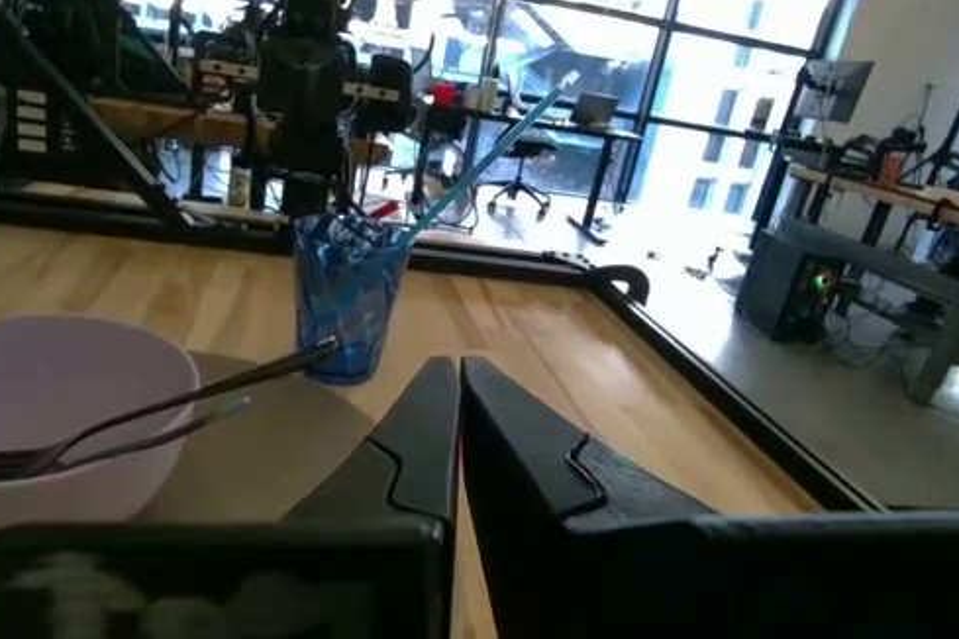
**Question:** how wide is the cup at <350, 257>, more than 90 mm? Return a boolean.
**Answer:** false

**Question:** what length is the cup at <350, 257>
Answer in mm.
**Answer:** 129

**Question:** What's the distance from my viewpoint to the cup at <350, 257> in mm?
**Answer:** 438

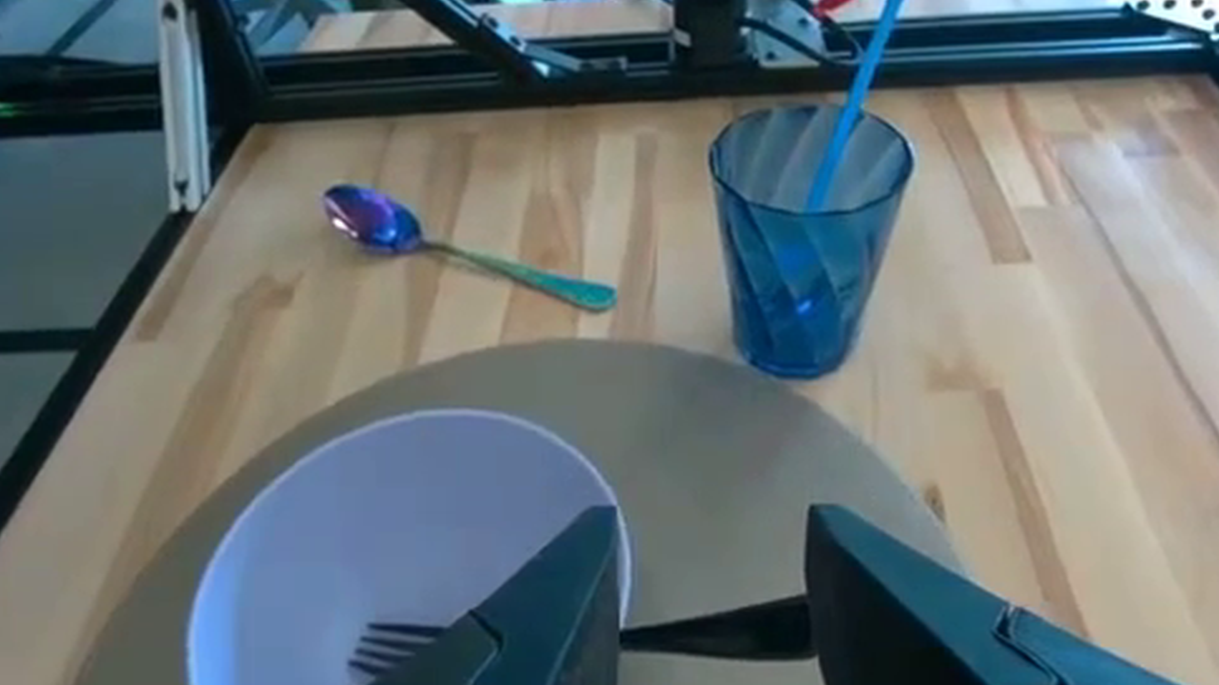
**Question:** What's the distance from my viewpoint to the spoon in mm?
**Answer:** 508

